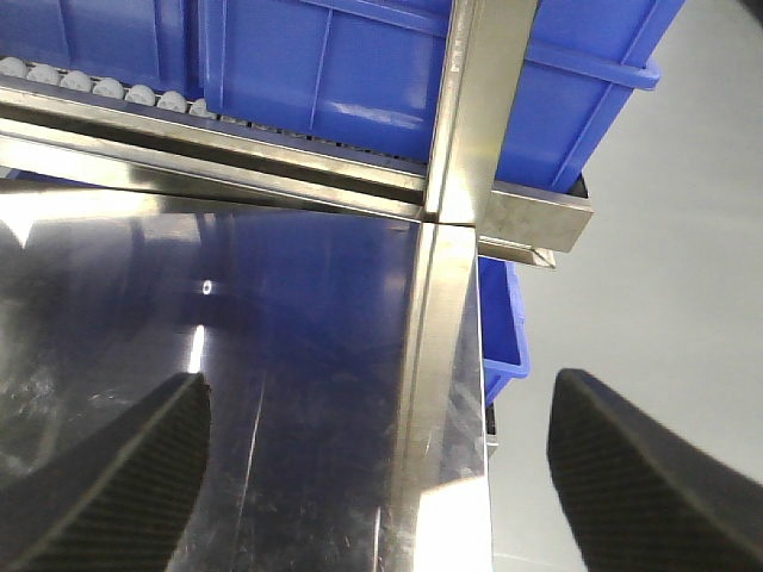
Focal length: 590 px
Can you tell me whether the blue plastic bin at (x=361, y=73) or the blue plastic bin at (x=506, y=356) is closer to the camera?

The blue plastic bin at (x=361, y=73).

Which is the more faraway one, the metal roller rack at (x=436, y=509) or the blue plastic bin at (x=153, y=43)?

The blue plastic bin.

